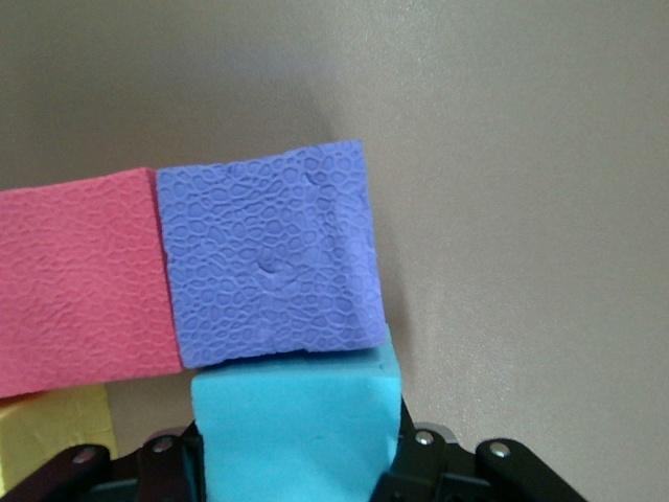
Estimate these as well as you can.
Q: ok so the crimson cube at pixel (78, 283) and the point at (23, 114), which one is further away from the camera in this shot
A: point at (23, 114)
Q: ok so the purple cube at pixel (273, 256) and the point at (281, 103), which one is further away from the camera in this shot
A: point at (281, 103)
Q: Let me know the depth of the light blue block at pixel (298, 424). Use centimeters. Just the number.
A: 11.1
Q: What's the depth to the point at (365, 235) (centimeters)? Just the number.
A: 11.1
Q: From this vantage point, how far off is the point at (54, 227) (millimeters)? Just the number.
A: 108
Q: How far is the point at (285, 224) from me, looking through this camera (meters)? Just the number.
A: 0.109
